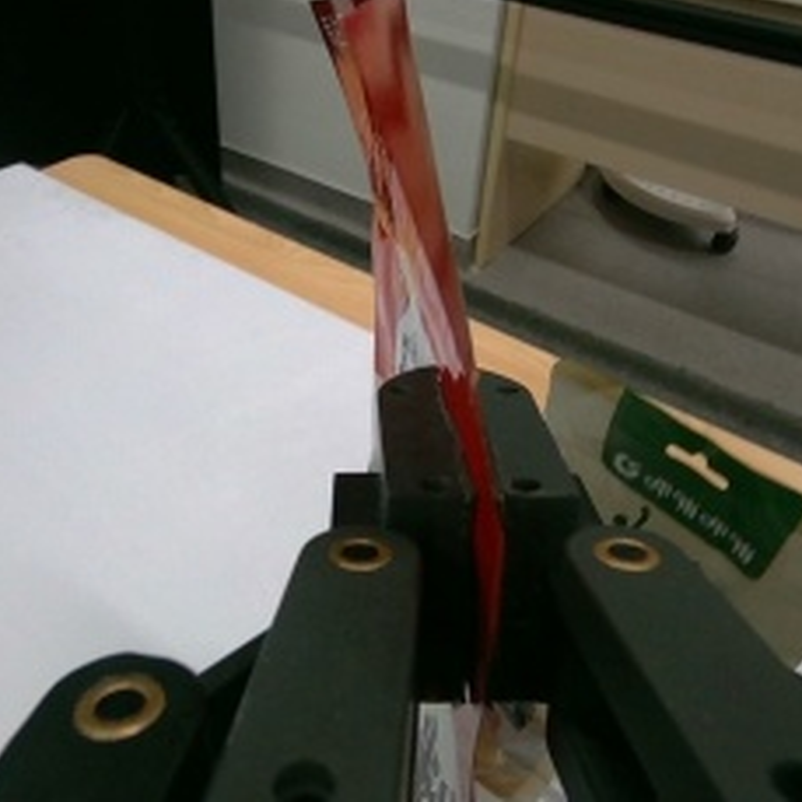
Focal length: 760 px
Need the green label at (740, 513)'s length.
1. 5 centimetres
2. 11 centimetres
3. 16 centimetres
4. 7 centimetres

4.

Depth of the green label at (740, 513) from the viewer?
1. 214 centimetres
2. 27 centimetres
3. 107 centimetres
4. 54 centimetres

2.

